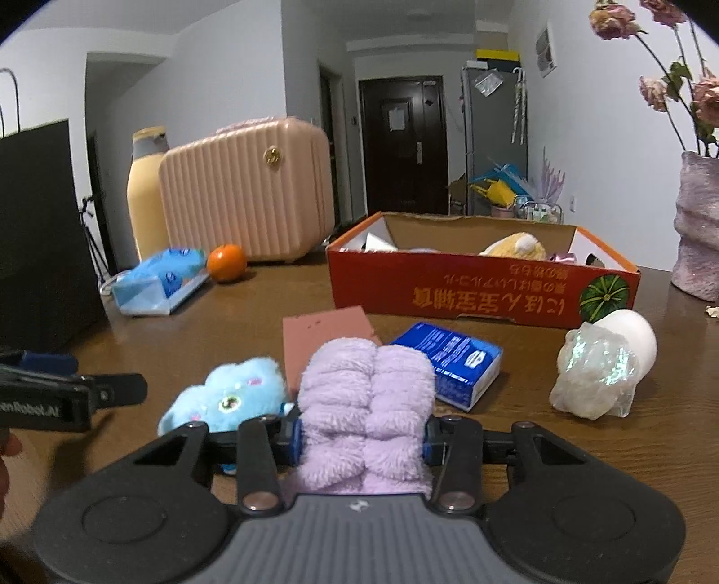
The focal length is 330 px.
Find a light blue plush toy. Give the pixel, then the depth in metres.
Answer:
(227, 395), 0.186 metres

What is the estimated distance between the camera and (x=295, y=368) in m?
0.219

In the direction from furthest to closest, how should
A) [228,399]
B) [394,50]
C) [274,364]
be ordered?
[394,50] → [274,364] → [228,399]

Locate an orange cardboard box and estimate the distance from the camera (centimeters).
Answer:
[483, 288], 30.2 centimeters

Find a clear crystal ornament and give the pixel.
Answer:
(598,373)

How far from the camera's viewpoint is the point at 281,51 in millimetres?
2026

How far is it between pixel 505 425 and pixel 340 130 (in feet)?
13.840

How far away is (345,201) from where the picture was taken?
3.957 m

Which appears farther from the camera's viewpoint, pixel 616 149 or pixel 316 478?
pixel 616 149

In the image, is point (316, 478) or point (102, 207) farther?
point (102, 207)

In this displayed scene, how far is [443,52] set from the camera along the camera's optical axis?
3.331 metres

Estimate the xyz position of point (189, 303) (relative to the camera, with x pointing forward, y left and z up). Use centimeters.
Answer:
(42.7, 24.0, 3.0)

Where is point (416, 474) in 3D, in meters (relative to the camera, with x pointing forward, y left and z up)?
(0.095, -0.017, -0.046)

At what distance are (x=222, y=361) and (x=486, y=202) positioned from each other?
9.281ft

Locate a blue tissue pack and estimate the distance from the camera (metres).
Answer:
(450, 360), 0.225 metres

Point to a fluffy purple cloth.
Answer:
[366, 400]

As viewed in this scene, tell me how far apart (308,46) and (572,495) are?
369.1 centimetres

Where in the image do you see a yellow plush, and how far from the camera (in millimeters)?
[517,245], 309 millimeters

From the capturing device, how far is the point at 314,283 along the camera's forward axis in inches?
17.82

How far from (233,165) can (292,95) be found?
8.454 ft

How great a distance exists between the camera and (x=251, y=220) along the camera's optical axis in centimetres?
50.3

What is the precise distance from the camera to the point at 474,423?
9.4cm

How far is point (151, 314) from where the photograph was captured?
397 millimetres
